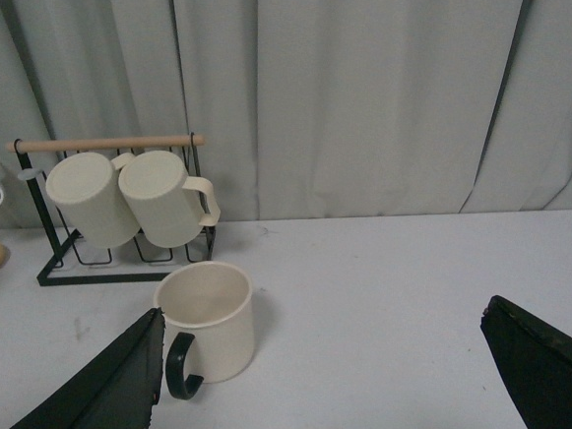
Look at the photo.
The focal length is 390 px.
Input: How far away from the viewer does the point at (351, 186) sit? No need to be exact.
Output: around 61 cm
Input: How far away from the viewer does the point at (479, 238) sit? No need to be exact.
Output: around 60 cm
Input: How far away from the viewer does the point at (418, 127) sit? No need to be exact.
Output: around 55 cm
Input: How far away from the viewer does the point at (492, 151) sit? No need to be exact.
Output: around 58 cm
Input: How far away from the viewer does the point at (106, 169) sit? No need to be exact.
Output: around 43 cm
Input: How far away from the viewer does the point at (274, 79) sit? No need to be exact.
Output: around 50 cm
